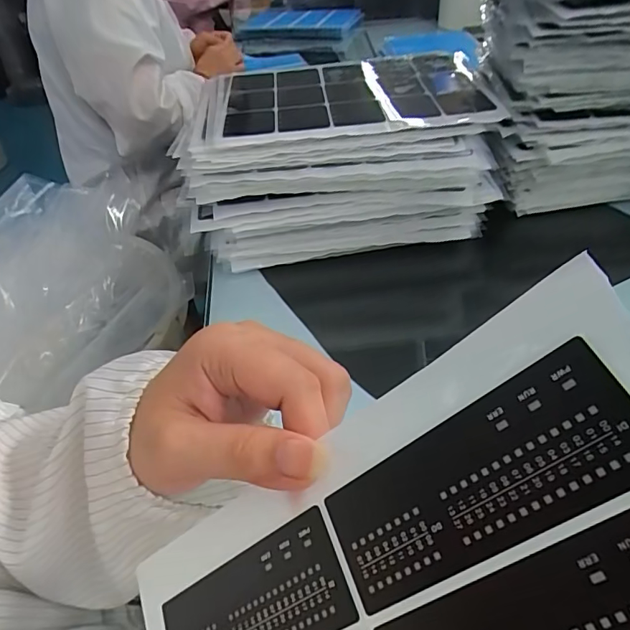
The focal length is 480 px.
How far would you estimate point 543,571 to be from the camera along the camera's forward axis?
0.381 ft

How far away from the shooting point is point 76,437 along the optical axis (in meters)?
0.22

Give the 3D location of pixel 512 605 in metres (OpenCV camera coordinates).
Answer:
(0.049, 0.072, 0.118)

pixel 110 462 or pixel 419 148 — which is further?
pixel 419 148

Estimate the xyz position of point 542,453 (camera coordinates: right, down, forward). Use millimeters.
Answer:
(58, 35, 123)

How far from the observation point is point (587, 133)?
48.3 cm

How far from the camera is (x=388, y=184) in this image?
46.9 centimetres

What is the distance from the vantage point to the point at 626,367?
0.380ft

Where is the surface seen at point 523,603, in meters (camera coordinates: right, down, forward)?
(0.051, 0.070, 0.117)

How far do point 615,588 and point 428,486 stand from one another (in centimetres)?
4.8

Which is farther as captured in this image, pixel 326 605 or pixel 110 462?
pixel 110 462

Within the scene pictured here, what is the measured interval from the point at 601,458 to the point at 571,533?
0.064 feet

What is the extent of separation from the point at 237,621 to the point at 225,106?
0.46m

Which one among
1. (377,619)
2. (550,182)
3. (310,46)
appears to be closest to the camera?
(377,619)

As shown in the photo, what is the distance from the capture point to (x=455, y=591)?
0.420 ft

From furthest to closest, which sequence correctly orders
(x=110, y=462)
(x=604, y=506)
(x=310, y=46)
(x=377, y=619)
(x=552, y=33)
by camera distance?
(x=310, y=46)
(x=552, y=33)
(x=110, y=462)
(x=377, y=619)
(x=604, y=506)

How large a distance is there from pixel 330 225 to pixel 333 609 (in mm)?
396

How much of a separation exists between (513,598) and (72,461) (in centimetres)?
19.3

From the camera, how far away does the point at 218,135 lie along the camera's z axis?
1.485ft

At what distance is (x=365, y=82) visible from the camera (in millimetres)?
533

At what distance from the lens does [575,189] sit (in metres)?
0.53

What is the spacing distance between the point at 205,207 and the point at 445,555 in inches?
17.05
